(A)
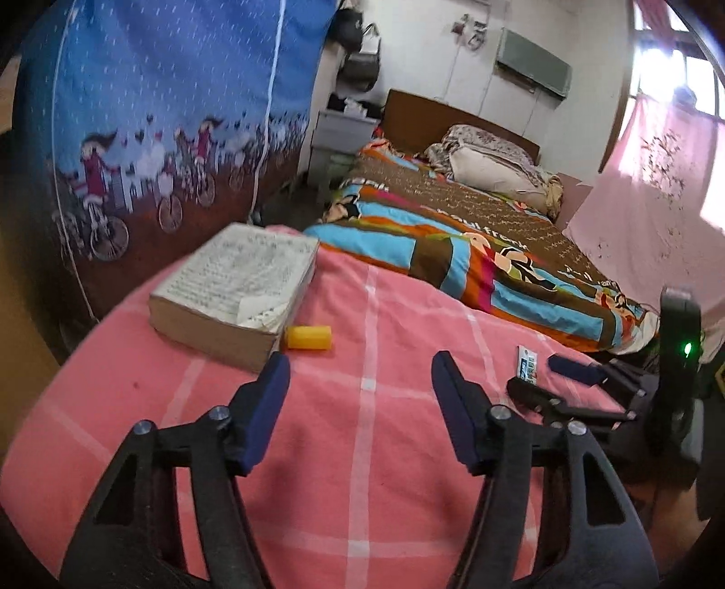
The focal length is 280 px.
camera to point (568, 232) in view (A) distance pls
54 inches
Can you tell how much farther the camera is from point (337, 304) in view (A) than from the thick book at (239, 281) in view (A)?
2 inches
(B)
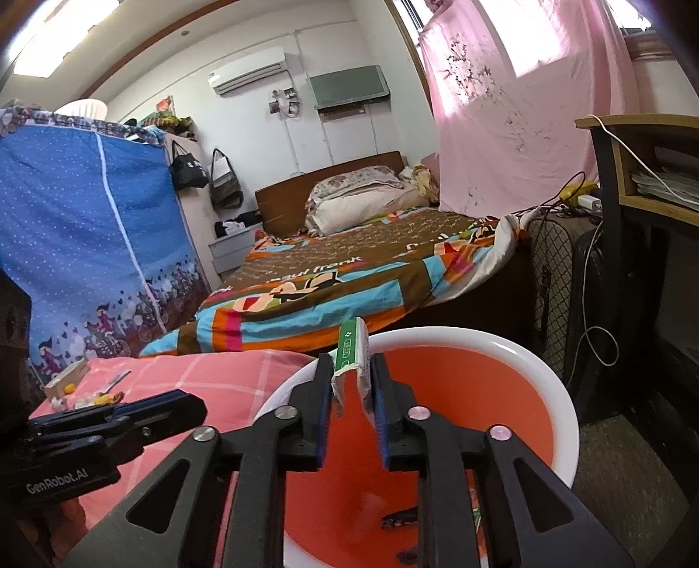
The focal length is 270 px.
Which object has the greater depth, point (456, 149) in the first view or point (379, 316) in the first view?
point (456, 149) in the first view
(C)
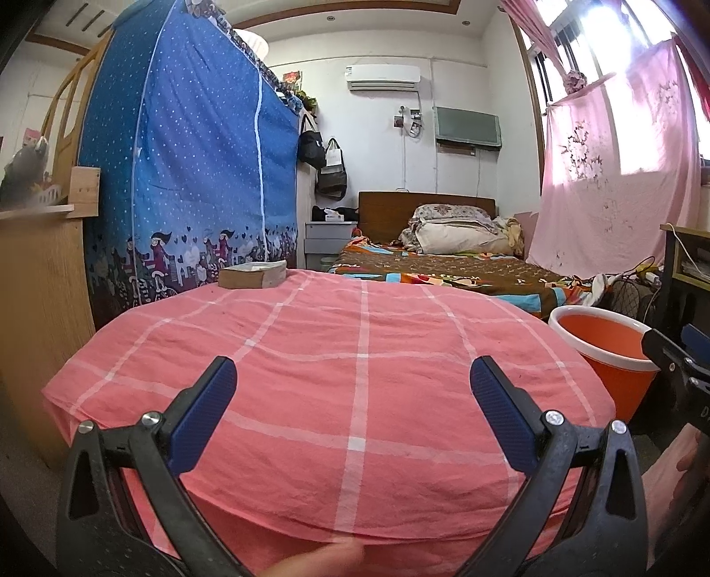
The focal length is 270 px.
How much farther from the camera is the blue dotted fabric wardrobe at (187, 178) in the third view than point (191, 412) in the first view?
25 inches
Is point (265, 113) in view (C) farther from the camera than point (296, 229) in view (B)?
no
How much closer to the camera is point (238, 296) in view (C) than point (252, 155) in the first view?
19 inches
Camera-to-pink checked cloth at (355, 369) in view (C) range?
8 inches
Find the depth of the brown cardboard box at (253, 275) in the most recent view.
17 inches
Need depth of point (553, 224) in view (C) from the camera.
57 inches
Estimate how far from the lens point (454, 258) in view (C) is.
72 inches
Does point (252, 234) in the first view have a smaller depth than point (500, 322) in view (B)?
yes
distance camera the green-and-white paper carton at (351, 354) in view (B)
4 inches
